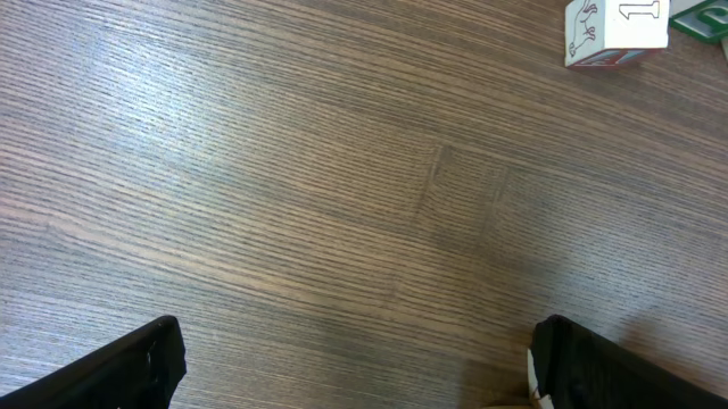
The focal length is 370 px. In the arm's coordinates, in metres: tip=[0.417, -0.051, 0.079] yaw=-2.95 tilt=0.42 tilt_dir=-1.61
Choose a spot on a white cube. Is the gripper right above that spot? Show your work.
White cube: at (615, 27)
Going straight down, the gripper lands at: (345, 264)
Error right in the picture ≈ 0.115 m
Error up in the picture ≈ 0.110 m
Picture right, in the arm's axes = (cos(yaw), sin(yaw)) = (cos(-2.95), sin(-2.95)) = (-0.982, -0.190)
Picture up, in the arm's axes = (-sin(yaw), cos(yaw)) = (0.190, -0.982)
Move = error right · picture right + error up · picture up = 0.115 · (-0.982, -0.190) + 0.110 · (0.190, -0.982) = (-0.092, -0.130) m
New position = tip + move = (0.417, -0.051) + (-0.092, -0.130) = (0.325, -0.181) m
Distance to move = √((-0.092)² + (-0.130)²) = 0.159 m
Lined up (within 0.02 m)? 0.159 ≥ 0.02, so no
